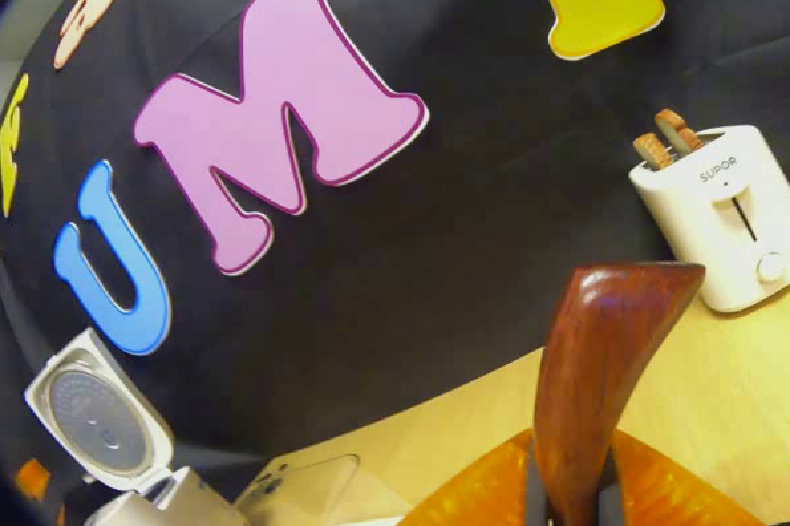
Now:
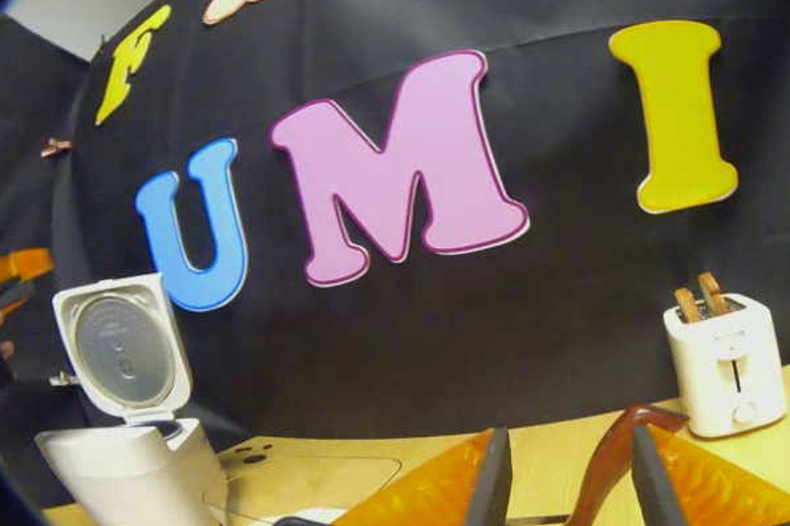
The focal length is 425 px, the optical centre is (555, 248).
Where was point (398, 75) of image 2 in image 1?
[238, 17]
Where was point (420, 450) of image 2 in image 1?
[425, 420]
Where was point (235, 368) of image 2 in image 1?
[210, 396]
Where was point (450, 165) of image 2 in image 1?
[318, 82]
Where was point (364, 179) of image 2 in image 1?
[233, 137]
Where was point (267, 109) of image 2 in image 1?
[125, 115]
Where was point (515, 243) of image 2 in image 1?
[422, 140]
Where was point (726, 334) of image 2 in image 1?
[713, 167]
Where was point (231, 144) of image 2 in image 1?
[105, 166]
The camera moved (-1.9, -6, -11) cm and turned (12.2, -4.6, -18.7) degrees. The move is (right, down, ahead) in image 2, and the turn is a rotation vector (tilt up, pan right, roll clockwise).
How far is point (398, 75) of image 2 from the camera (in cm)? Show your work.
In image 1: (238, 17)
Lens distortion: too large to triangulate
Depth ≈ 53.9 cm
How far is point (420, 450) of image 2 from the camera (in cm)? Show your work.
In image 1: (425, 420)
Lens distortion: too large to triangulate
Depth ≈ 61.6 cm
